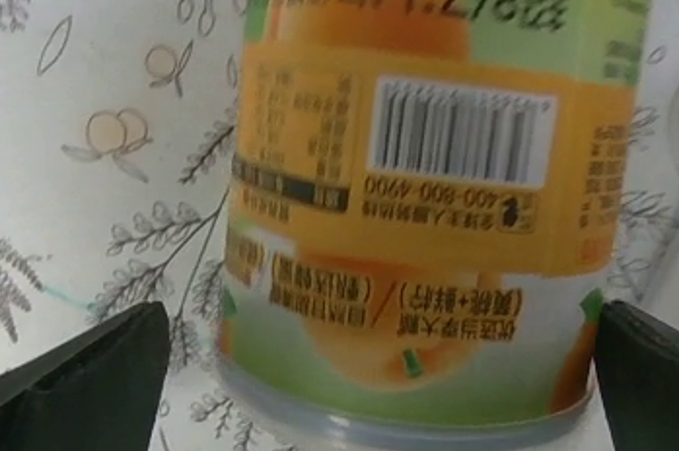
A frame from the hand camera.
- Is the orange-and-green labelled can @ (427, 164) positioned less than 6 centimetres from the arm's fingertips? Reply YES or NO.
- YES
